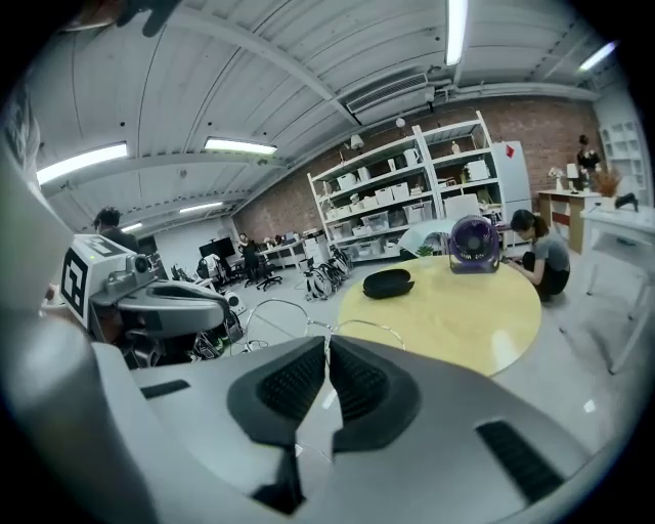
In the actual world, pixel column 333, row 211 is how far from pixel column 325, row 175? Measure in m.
0.7
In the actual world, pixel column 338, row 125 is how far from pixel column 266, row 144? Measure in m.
1.5
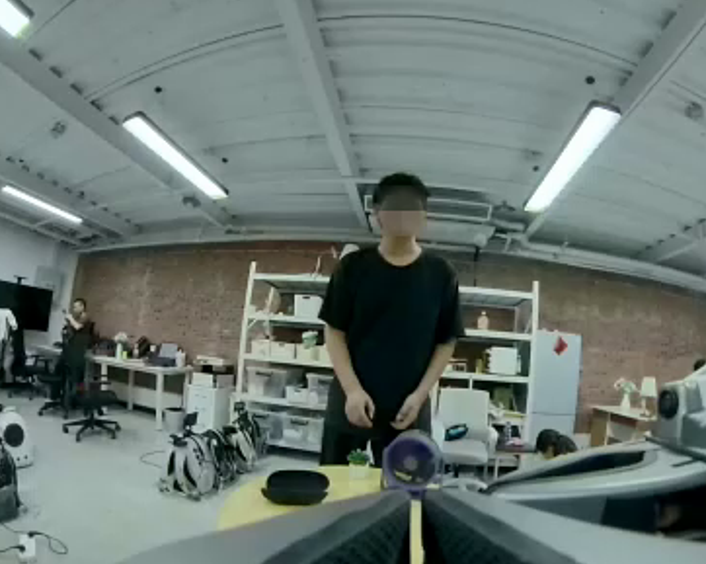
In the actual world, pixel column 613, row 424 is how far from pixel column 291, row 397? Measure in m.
3.4
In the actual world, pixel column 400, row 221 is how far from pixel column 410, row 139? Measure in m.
1.7
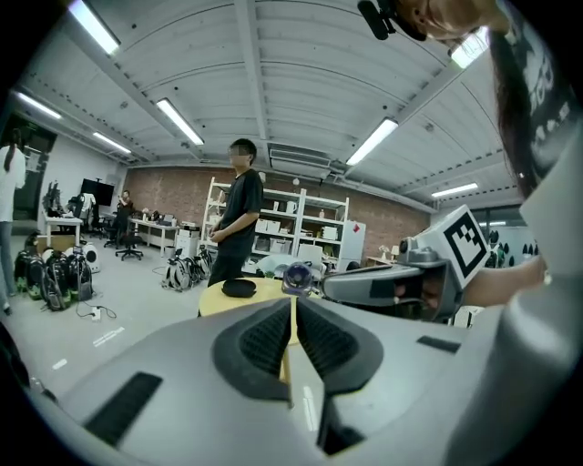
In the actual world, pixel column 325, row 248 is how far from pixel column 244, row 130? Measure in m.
3.0
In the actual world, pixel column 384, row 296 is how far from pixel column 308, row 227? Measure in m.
3.2
